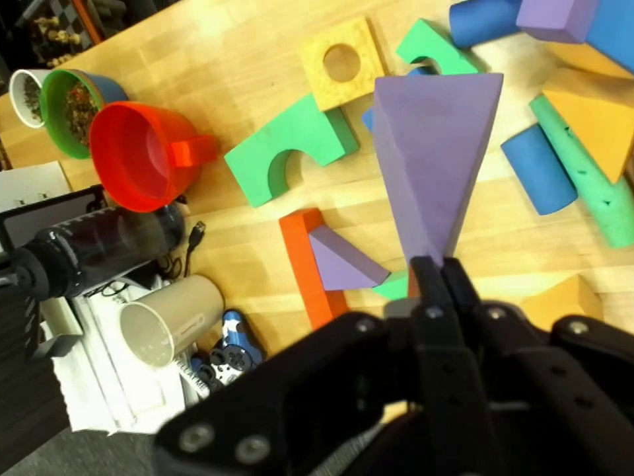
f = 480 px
| the purple wedge block at 438,146 camera range | 193mm |
| camera-to-green arch block at 289,148 distance | 556mm |
| camera range to the spot at 64,369 | 904mm |
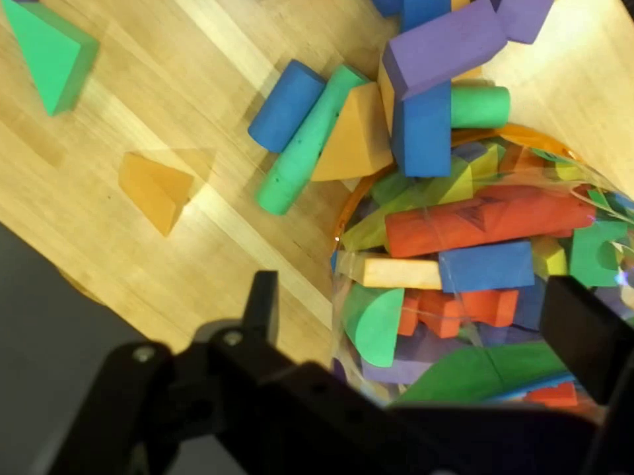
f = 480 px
| the orange wedge at 154,190 camera range | 454mm |
| camera-to-spot at 413,429 distance | 77mm |
| camera range to the spot at 508,421 | 90mm |
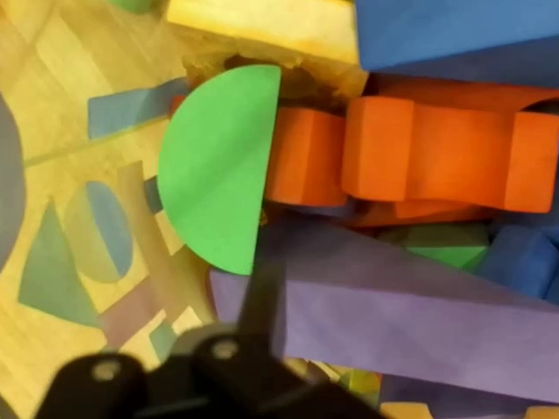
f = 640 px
| the green half-disc at 218,171 camera range | 244mm |
| camera-to-orange notched block at 455,155 distance | 241mm |
| camera range to the long purple block at 433,329 | 240mm |
